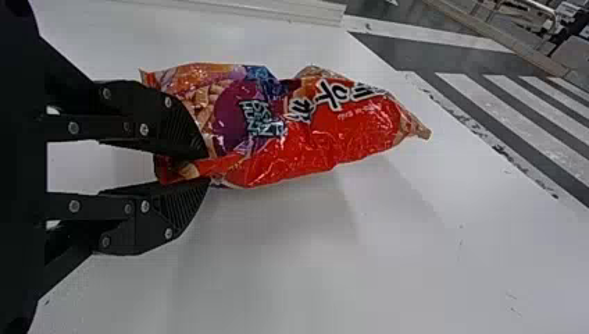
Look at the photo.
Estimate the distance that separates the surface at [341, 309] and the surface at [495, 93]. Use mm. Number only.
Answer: 3754
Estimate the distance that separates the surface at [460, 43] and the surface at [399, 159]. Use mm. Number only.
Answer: 5087
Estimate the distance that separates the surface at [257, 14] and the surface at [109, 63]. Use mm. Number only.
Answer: 314
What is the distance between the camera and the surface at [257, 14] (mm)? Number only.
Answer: 558
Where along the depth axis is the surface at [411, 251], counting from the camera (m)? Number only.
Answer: 0.253
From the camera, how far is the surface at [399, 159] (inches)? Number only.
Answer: 13.7
